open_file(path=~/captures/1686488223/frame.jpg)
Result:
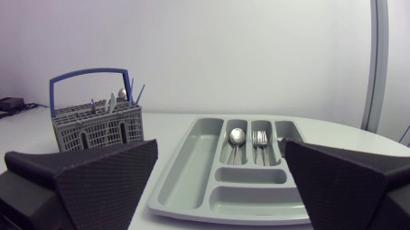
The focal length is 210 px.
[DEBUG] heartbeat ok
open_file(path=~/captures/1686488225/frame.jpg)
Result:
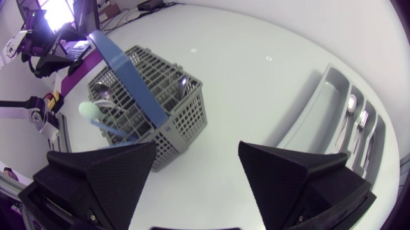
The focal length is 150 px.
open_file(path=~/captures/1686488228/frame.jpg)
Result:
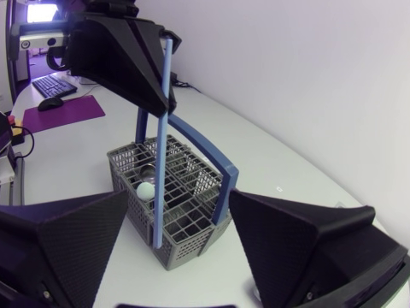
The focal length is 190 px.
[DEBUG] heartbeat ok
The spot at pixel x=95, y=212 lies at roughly 66 millimetres from the camera.
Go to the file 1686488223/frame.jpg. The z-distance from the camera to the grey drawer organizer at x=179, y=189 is 372 millimetres.
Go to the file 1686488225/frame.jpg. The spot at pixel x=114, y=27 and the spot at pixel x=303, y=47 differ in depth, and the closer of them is the spot at pixel x=303, y=47.
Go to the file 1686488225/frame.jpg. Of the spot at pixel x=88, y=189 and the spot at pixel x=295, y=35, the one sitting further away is the spot at pixel x=295, y=35.
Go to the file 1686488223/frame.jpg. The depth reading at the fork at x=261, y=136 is 550 millimetres.
